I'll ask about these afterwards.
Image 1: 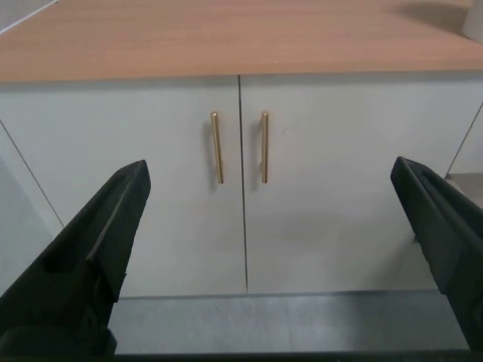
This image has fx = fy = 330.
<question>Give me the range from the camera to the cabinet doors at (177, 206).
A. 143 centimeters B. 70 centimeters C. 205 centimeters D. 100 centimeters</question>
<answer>B. 70 centimeters</answer>
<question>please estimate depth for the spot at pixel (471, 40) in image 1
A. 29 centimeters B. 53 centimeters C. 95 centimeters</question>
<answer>B. 53 centimeters</answer>
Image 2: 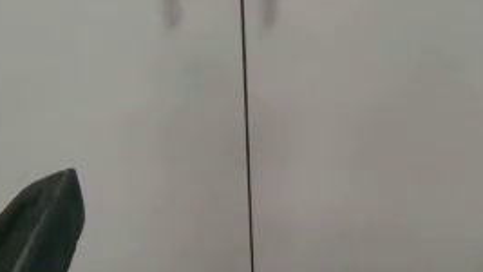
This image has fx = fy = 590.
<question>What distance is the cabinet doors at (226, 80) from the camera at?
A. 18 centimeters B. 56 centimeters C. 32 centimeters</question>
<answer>B. 56 centimeters</answer>
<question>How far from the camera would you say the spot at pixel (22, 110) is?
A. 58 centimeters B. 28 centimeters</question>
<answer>A. 58 centimeters</answer>
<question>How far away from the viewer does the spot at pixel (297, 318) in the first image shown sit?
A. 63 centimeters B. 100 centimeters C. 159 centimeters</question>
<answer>B. 100 centimeters</answer>
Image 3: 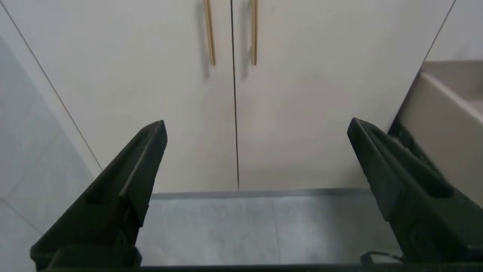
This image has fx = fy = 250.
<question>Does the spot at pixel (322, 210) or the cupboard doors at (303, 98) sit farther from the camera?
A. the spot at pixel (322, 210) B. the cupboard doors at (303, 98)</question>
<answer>A. the spot at pixel (322, 210)</answer>
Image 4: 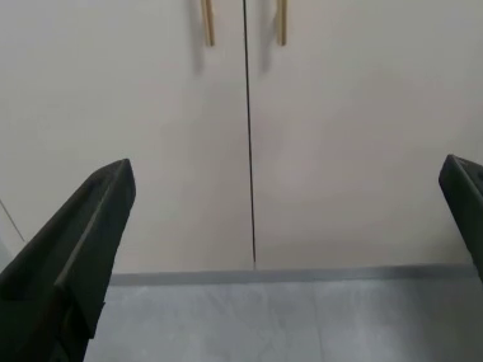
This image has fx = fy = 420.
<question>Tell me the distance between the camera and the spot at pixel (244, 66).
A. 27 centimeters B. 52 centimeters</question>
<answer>B. 52 centimeters</answer>
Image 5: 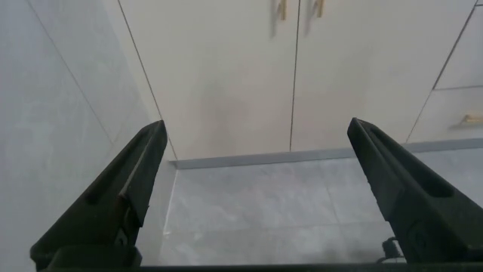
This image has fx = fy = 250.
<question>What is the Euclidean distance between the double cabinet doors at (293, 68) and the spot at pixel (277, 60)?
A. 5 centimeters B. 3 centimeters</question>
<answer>A. 5 centimeters</answer>
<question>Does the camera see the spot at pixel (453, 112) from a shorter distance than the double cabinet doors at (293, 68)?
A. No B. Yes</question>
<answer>A. No</answer>
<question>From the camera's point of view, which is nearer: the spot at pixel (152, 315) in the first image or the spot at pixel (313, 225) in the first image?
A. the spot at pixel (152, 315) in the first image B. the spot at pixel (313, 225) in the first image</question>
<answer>B. the spot at pixel (313, 225) in the first image</answer>
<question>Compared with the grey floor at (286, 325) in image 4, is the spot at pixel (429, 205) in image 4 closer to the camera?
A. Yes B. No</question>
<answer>A. Yes</answer>
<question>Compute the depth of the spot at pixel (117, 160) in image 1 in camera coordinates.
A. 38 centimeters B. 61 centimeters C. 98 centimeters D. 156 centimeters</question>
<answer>B. 61 centimeters</answer>
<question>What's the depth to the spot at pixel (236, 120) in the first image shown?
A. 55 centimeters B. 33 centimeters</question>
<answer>A. 55 centimeters</answer>
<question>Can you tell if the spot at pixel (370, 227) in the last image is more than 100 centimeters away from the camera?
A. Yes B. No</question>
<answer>B. No</answer>
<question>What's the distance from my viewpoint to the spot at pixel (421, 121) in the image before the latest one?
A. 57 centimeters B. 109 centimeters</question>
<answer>A. 57 centimeters</answer>
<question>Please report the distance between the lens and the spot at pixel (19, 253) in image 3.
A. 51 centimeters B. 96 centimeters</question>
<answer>A. 51 centimeters</answer>
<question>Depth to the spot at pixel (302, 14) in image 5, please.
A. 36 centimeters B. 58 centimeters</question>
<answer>B. 58 centimeters</answer>
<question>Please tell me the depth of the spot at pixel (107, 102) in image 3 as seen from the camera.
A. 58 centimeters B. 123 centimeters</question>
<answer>A. 58 centimeters</answer>
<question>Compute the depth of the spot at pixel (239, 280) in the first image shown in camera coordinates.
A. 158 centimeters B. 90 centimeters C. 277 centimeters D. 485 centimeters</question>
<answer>B. 90 centimeters</answer>
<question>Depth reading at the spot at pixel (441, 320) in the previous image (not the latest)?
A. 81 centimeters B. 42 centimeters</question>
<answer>A. 81 centimeters</answer>
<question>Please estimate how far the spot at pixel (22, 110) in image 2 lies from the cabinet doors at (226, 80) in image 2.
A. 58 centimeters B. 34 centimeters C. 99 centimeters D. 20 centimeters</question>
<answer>D. 20 centimeters</answer>
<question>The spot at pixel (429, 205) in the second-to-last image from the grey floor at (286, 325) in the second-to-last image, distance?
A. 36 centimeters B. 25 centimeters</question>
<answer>A. 36 centimeters</answer>
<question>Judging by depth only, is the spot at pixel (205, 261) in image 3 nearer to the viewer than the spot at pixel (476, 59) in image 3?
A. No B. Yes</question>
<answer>A. No</answer>
